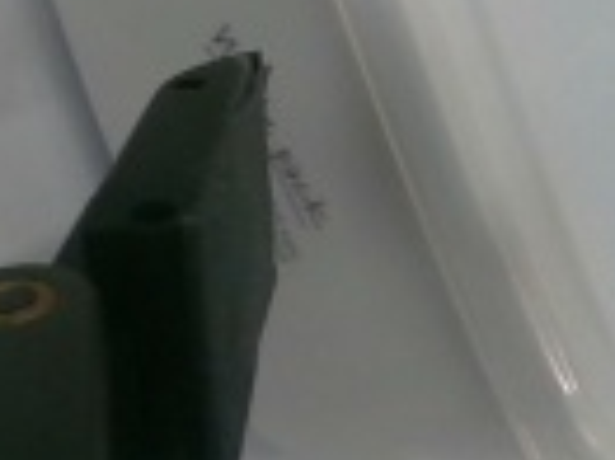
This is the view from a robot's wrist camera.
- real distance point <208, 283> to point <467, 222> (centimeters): 3.7
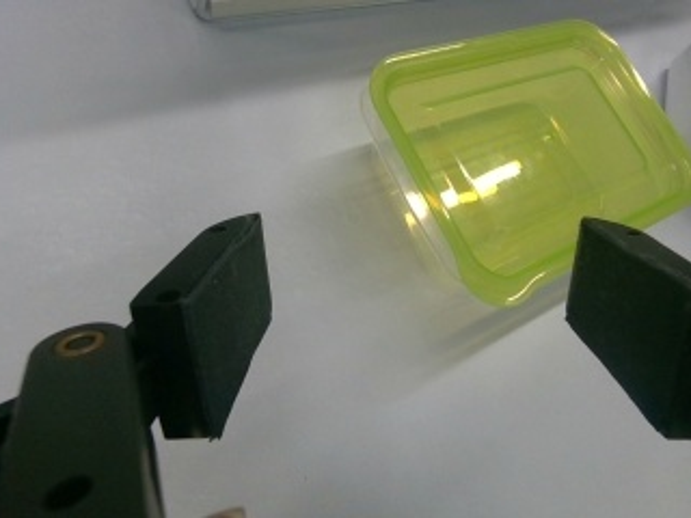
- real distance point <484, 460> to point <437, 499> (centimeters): 2.6
